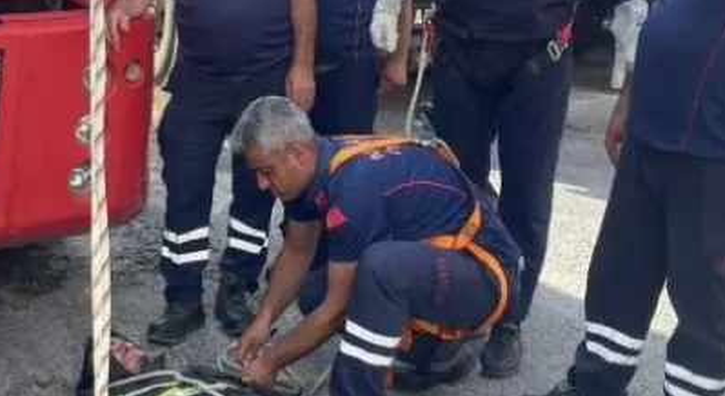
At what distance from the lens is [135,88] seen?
4.25 metres

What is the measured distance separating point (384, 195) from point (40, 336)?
1378mm

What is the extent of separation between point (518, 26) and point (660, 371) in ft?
4.09

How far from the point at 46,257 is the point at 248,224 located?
1024mm

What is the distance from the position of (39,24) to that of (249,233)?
112cm

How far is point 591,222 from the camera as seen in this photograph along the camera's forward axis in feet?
19.8

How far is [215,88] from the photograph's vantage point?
437 cm

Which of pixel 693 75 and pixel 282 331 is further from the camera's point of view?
pixel 282 331

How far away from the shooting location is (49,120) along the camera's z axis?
3.99 m

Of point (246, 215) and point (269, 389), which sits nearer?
point (269, 389)

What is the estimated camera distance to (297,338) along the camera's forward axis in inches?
151

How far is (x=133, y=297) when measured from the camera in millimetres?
4856

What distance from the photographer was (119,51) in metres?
4.17

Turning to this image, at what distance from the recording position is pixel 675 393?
3777mm

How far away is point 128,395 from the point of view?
135 inches

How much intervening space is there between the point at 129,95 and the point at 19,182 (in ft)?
1.56

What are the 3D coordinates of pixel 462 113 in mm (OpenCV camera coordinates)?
(324, -275, 4364)

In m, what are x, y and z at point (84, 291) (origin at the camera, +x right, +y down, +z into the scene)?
(-1.02, 0.34, 4.85)

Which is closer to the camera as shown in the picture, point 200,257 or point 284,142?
point 284,142

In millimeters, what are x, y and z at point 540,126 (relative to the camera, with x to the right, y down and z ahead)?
(561, -227, 4256)

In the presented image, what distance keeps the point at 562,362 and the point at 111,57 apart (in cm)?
179
